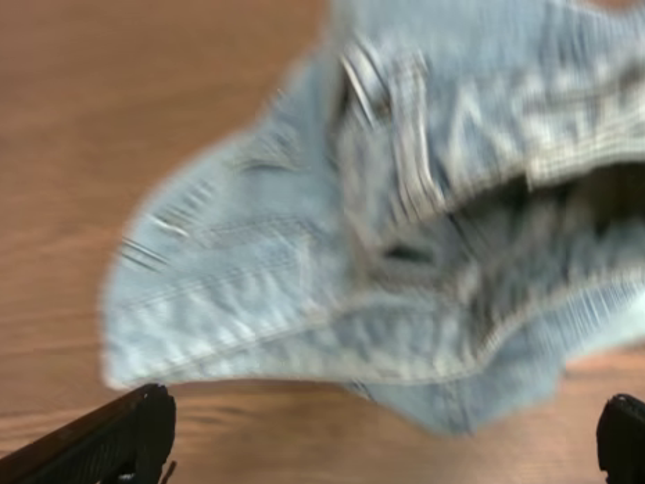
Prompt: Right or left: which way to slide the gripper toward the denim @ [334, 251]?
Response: Left.

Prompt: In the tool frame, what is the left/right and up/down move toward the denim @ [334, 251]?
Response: 33 millimetres left and 51 millimetres down.

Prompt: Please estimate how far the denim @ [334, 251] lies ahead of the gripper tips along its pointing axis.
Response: ~179 millimetres.

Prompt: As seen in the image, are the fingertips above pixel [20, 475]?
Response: Yes.

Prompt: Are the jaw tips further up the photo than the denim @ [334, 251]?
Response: No.

